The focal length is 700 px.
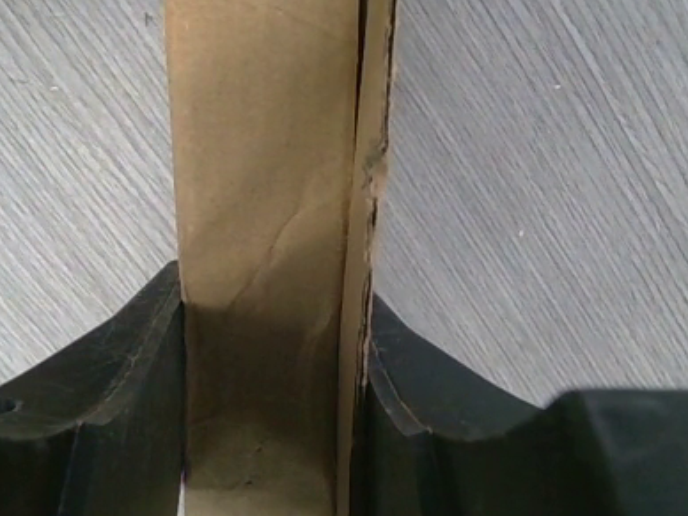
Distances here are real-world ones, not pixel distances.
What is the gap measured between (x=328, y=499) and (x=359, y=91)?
0.071 meters

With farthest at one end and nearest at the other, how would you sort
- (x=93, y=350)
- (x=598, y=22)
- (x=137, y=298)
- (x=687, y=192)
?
(x=687, y=192) > (x=598, y=22) > (x=137, y=298) > (x=93, y=350)

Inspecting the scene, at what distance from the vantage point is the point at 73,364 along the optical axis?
0.292 ft

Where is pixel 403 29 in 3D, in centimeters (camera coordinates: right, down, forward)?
(2.0, -7.6, 22.9)

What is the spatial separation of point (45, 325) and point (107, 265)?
3.5cm

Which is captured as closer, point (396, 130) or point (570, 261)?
point (396, 130)

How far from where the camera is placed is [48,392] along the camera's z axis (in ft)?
0.256

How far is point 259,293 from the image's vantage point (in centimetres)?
11.1

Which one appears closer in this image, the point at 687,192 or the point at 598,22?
the point at 598,22

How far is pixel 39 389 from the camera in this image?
3.14 inches

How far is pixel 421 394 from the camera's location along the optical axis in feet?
0.277

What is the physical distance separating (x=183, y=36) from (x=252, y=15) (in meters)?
0.011

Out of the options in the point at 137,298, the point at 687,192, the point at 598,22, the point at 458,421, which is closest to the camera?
the point at 458,421

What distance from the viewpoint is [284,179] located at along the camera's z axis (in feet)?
0.341

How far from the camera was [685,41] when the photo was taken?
24.0 cm

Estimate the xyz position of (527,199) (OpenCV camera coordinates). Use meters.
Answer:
(0.065, -0.021, 0.254)

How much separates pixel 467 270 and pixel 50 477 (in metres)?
0.217

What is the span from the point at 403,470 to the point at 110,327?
0.173 ft

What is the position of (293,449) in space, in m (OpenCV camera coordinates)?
(-0.009, 0.033, 0.122)

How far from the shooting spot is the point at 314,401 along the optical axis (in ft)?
0.386

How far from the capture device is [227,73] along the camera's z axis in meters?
0.098

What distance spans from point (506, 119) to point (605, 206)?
5.0 cm

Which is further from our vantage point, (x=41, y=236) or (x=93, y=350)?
(x=41, y=236)
